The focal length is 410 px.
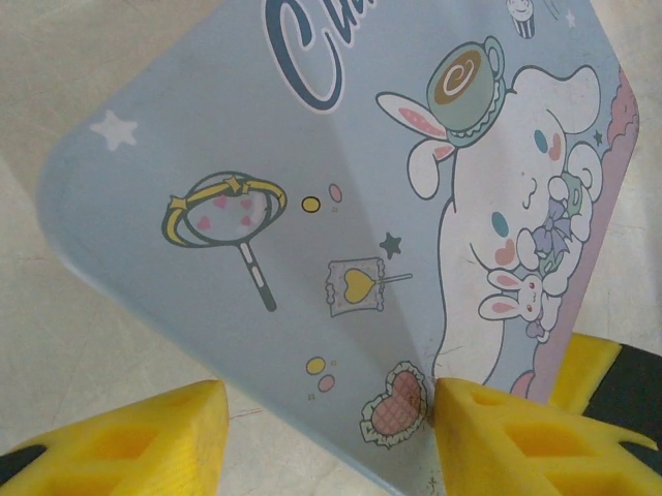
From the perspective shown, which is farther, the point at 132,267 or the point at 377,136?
the point at 377,136

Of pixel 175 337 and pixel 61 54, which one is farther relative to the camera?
pixel 61 54

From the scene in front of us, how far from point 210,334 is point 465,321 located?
6.5 cm

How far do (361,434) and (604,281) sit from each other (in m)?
0.278

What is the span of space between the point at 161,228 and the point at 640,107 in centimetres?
42.1

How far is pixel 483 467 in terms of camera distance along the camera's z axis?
6.6 cm

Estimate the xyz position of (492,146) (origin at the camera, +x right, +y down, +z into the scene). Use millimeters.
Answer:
(47, -29, 113)

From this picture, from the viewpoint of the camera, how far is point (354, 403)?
90 mm

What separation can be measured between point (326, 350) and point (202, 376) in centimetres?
6.9

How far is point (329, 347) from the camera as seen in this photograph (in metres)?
0.088

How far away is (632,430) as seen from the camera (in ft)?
0.439

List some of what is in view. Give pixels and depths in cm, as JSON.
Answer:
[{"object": "tin", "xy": [310, 134], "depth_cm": 8.6}]

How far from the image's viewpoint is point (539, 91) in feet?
0.407

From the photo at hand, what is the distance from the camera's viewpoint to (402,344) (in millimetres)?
95

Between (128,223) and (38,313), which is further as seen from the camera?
(38,313)

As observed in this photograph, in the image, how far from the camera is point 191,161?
0.076 metres

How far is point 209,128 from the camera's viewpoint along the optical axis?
78 millimetres

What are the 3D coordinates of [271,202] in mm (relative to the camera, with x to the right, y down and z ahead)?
(-11, -10, 82)
